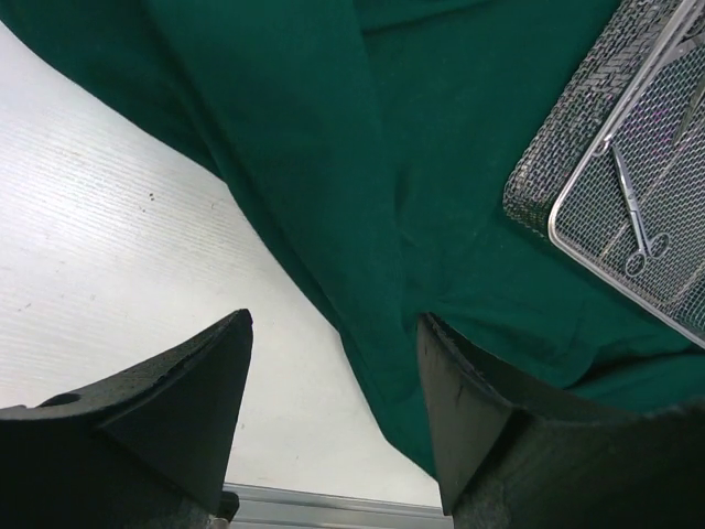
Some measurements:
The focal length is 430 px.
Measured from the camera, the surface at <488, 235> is 37.6 centimetres away.
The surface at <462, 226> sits 35.7 centimetres from the camera.
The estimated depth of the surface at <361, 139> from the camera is 28.3 centimetres.
